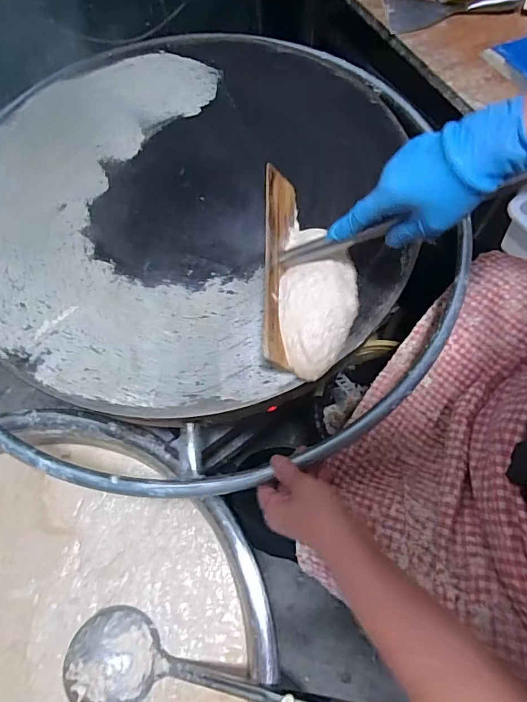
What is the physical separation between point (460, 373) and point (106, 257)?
46.8cm

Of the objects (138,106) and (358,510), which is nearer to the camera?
(358,510)

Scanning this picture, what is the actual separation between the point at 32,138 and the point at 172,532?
0.56 m

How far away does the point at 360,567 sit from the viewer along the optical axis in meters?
0.38

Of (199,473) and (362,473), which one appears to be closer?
(199,473)

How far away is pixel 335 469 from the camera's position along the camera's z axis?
517 millimetres

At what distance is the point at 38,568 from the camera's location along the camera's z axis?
0.61 metres

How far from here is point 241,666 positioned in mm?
561

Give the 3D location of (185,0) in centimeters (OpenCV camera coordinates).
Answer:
(-18.0, -82.3, 99.1)

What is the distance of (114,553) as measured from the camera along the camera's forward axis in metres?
0.61

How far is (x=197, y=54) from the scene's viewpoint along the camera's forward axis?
0.65 m

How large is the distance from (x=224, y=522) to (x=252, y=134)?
0.50m

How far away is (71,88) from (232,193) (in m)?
0.31

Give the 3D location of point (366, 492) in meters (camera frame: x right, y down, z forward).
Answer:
(0.114, 0.151, 0.500)

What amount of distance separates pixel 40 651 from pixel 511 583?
0.54 meters

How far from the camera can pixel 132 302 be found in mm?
500

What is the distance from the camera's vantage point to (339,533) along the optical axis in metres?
0.40

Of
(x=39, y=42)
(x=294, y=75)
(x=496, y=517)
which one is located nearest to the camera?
(x=496, y=517)

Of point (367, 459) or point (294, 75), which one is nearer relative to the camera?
point (367, 459)

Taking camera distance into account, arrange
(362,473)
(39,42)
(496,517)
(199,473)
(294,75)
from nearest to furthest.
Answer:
(496,517) → (199,473) → (362,473) → (294,75) → (39,42)

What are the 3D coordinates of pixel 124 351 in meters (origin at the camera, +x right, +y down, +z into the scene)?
(-0.145, -0.003, 0.480)

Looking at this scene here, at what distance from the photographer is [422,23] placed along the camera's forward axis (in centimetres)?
67.1

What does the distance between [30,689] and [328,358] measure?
1.712 feet
